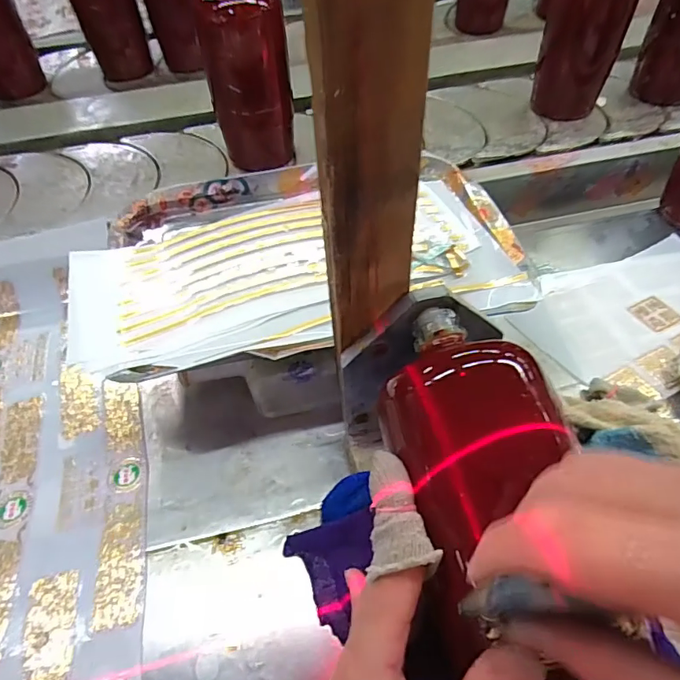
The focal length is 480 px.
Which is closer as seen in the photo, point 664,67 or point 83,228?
point 83,228

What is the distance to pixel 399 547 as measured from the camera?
0.619 feet

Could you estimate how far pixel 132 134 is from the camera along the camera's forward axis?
599mm

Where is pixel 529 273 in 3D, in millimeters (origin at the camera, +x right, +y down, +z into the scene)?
(135, -48, 346)

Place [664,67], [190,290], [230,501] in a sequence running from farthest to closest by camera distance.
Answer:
[664,67] > [190,290] > [230,501]

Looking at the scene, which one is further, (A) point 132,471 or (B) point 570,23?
(B) point 570,23

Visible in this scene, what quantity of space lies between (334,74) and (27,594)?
0.324 m

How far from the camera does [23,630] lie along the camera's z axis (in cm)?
27.2

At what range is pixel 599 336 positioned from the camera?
0.398 m

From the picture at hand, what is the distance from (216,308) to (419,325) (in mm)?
165

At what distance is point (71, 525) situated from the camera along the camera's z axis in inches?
12.29

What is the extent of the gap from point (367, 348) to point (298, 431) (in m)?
0.116

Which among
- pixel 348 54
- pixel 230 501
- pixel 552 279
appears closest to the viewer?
pixel 348 54

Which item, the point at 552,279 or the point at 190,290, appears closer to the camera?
the point at 190,290

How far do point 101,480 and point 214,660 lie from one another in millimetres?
144

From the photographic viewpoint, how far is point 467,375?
0.739 feet

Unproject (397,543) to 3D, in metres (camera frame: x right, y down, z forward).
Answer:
(0.023, 0.080, 0.189)

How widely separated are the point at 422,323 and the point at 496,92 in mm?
502

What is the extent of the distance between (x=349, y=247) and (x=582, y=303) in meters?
0.285

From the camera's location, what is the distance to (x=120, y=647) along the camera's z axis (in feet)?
0.868

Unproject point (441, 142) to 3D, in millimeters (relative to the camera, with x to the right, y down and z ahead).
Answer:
(117, -226, 553)

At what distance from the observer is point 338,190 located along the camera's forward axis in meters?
0.201

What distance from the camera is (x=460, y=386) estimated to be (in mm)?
224
